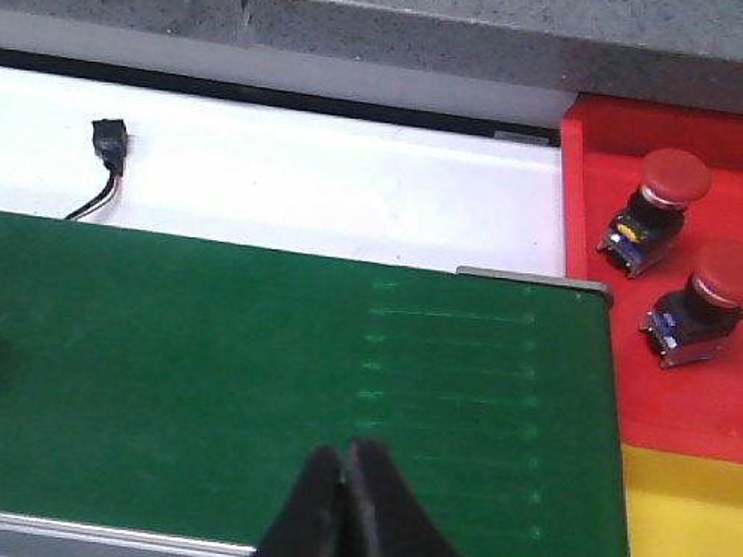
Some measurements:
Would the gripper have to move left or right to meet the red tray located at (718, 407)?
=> Pretty sure it's right.
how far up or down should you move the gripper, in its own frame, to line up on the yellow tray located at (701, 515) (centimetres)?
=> Go 16.3 centimetres down.
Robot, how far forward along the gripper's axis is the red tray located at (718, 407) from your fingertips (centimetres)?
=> Around 26.6 centimetres forward.
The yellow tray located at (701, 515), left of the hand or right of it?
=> I'm going with right.
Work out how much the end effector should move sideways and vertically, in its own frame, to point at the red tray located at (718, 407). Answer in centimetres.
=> It's 20.2 centimetres right and 12.8 centimetres down in the gripper's frame.
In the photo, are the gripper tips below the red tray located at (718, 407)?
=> Yes.
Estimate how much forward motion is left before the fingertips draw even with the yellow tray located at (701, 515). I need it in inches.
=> The yellow tray located at (701, 515): 8.5 inches.
